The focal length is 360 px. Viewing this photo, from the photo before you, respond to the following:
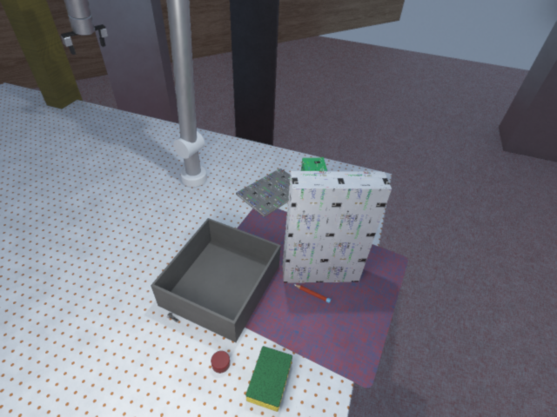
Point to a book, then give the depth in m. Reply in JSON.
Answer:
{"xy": [267, 192], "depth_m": 1.143}

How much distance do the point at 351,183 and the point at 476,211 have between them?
2.130 meters

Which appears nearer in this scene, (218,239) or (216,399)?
(216,399)

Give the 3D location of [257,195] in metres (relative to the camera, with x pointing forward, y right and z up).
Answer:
(1.128, -0.068, 0.040)

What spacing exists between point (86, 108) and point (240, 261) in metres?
1.049

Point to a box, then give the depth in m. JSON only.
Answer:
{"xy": [332, 224], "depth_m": 0.764}

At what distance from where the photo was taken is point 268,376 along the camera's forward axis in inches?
27.98

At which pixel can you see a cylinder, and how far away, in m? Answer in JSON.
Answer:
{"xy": [220, 361], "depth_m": 0.738}

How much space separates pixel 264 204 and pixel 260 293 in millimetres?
329

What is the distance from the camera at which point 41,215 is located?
1.042 meters

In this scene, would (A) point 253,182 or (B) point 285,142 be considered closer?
(A) point 253,182

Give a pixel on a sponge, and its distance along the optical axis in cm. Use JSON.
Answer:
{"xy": [269, 379], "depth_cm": 70.7}

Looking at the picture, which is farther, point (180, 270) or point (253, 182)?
point (253, 182)

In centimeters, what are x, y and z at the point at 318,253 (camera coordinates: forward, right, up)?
(83.1, 9.5, -10.5)

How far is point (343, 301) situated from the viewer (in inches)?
34.67

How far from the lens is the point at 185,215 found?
3.505 ft

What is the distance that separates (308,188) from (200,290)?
397 millimetres

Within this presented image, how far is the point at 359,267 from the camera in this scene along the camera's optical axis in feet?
2.879

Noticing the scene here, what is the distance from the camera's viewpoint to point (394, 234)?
2.261 m

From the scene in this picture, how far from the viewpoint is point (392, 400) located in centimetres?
154.9

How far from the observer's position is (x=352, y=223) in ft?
2.511
